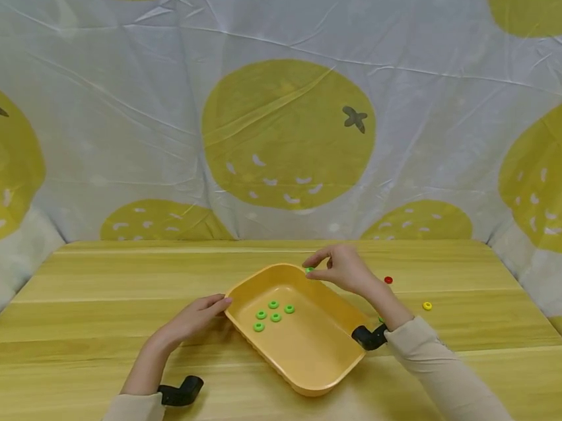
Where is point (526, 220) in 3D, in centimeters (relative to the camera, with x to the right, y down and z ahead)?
(54.2, 2.3, 62.4)

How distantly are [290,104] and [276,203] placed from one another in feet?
0.761

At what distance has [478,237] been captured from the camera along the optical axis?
739 mm

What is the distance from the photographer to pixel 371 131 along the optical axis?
22.88 inches

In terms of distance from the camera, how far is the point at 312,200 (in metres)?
0.679

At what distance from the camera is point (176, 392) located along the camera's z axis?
1.400 feet

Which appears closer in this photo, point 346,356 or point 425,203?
point 346,356

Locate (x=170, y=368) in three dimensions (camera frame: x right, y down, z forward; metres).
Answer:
(-0.168, 0.270, 0.500)

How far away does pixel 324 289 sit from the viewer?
0.562 metres

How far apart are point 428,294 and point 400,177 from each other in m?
0.282

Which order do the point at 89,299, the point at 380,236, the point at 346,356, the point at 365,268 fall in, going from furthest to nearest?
the point at 380,236
the point at 89,299
the point at 346,356
the point at 365,268

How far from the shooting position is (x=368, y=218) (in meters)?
0.714

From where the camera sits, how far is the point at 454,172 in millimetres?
631

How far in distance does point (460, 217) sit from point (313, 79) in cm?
49.3

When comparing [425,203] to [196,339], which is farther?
[425,203]

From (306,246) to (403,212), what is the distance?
247 mm

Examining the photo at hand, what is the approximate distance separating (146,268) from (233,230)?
0.195m

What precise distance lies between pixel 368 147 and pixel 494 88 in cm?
25.2

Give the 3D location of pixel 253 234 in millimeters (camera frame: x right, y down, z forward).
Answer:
(-63, 63, 747)

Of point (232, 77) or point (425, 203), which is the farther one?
point (425, 203)

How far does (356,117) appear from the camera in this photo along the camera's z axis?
0.562 m

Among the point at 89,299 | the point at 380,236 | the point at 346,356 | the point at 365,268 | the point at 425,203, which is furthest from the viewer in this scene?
the point at 380,236

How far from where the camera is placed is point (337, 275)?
458 millimetres
